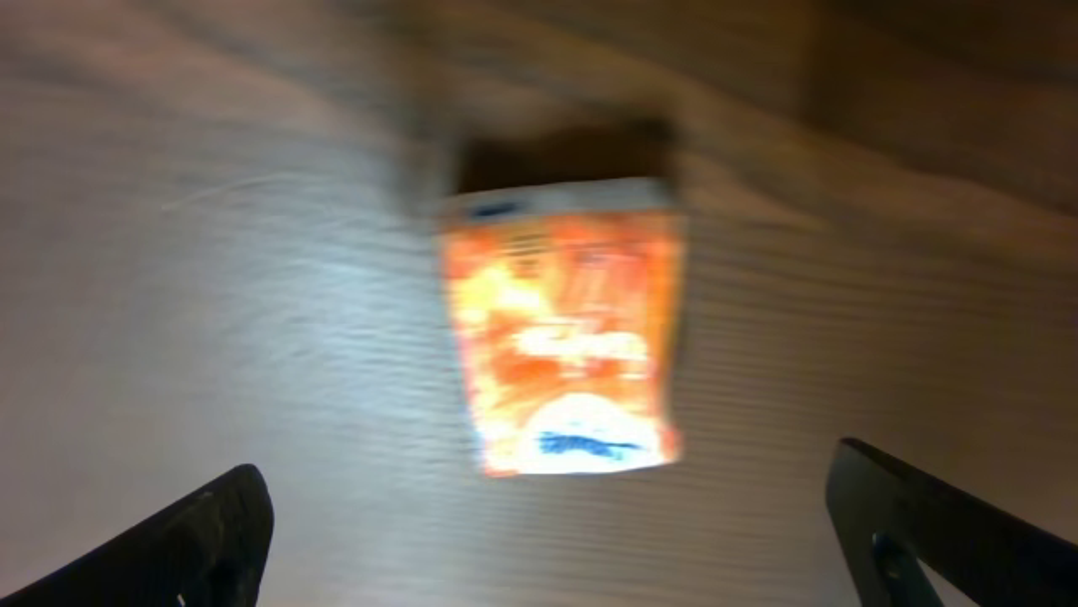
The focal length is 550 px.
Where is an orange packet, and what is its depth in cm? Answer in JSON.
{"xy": [566, 250], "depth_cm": 11.9}
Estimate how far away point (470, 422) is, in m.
0.17
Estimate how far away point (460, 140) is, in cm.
13.1
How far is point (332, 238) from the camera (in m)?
0.14
